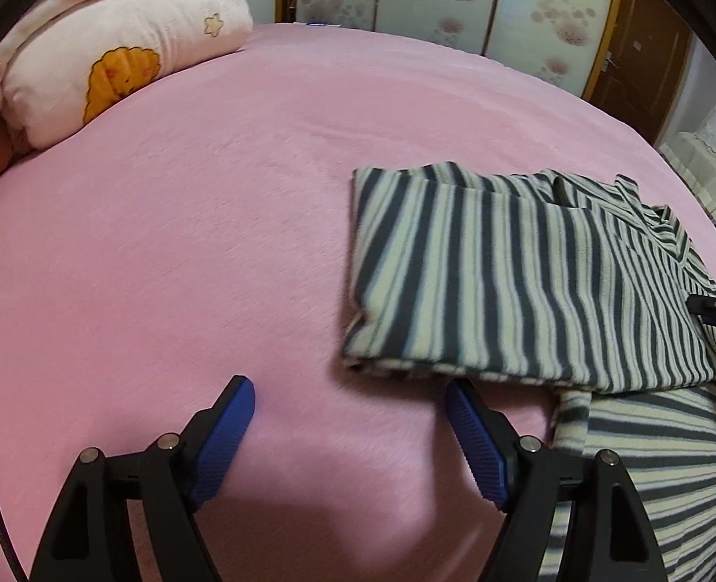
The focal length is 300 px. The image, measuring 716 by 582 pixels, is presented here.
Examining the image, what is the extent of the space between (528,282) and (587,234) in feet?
0.222

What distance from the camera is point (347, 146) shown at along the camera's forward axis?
0.208 meters

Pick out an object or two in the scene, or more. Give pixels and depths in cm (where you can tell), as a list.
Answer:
- pink bed (201, 214): 15.2 cm
- wooden door (640, 42)
- small dark-and-cream striped turtleneck (522, 284): 13.0 cm

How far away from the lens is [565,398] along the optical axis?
0.334 ft

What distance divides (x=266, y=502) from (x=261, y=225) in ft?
0.419

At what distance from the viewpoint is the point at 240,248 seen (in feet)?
0.461

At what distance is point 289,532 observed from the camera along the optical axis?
0.249 ft

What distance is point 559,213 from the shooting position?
154mm

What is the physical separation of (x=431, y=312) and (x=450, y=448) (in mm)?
52

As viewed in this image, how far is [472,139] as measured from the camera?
0.248 meters

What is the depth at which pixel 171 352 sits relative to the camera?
4.09 inches

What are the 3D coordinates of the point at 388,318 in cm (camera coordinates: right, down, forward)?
(1.1, 1.0, 10.8)

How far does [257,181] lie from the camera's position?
17.4cm

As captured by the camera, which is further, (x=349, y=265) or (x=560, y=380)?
(x=349, y=265)

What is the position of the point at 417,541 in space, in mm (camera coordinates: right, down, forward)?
(21, 85, 76)

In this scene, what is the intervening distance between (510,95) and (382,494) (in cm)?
64.1

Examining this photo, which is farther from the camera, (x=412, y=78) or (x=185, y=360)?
(x=412, y=78)
